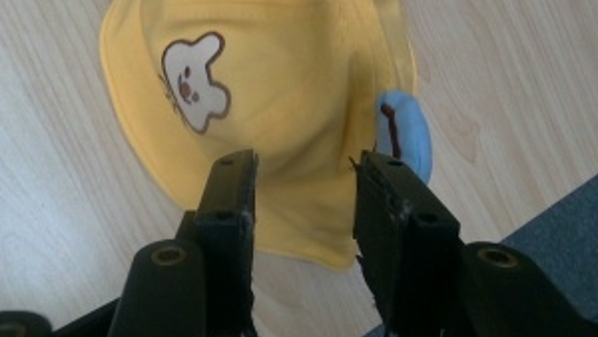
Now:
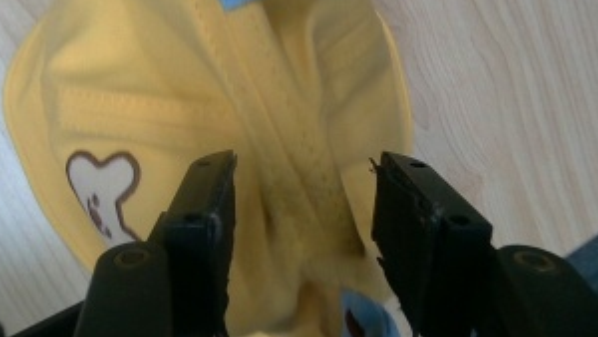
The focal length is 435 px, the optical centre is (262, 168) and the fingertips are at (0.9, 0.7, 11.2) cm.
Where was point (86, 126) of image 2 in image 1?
[185, 14]
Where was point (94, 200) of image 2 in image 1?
[186, 73]
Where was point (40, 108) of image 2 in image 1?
[138, 27]
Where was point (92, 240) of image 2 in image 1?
[170, 146]
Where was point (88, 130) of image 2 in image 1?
[186, 17]
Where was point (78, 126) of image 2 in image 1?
[178, 16]
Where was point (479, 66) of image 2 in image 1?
[467, 33]
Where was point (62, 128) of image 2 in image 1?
[165, 20]
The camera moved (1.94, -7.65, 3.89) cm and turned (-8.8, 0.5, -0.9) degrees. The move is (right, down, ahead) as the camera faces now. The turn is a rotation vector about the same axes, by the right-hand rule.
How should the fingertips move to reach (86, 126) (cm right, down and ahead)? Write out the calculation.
Match in image 1: (185, 14)
Lens distortion: small
Corrected for the turn = (185, 14) rotated by (8.8, -0.5, 0.9) degrees = (179, -68)
Shift in y = -68 - 126 = -194 px
Pixels from centre = -68 - 168 = -236 px
Depth = (focal length * move down - pixels from centre * move ahead) / shift = (435 * (-7.65) - (-236) * 3.89) / (-194) = (-3327.75 - (-918.04)) / (-194) = -2409.71 / (-194) = 12.4 cm
Right of the camera = (x - centre x) * depth / focal length = (86 - 262) * 12.4 / 435 = -5.0 cm
Down from the camera = (y - centre y) * depth / focal length = (126 - 168) * 12.4 / 435 = -1.2 cm
Offset = (right, down, depth) - fingertips = (-5.0, -1.2, 12.4) - (0.9, 0.7, 11.2) = (-5.9, -1.9, 1.2) cm
Would closing now pinch that exact spot? no
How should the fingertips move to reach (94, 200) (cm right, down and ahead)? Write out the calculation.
Match in image 1: (186, 73)
Lens distortion: small
Corrected for the turn = (186, 73) rotated by (8.8, -0.5, 0.9) degrees = (180, -2)
Shift in y = -2 - 200 = -202 px
Pixels from centre = -2 - 168 = -170 px
Depth = (focal length * move down - pixels from centre * move ahead) / shift = (435 * (-7.65) - (-170) * 3.89) / (-202) = (-3327.75 - (-661.3)) / (-202) = -2666.45 / (-202) = 13.2 cm
Right of the camera = (x - centre x) * depth / focal length = (94 - 262) * 13.2 / 435 = -5.1 cm
Down from the camera = (y - centre y) * depth / focal length = (200 - 168) * 13.2 / 435 = 1.0 cm
Offset = (right, down, depth) - fingertips = (-5.1, 1.0, 13.2) - (0.9, 0.7, 11.2) = (-6.0, 0.3, 2.0) cm
Would closing now pinch that exact spot? no
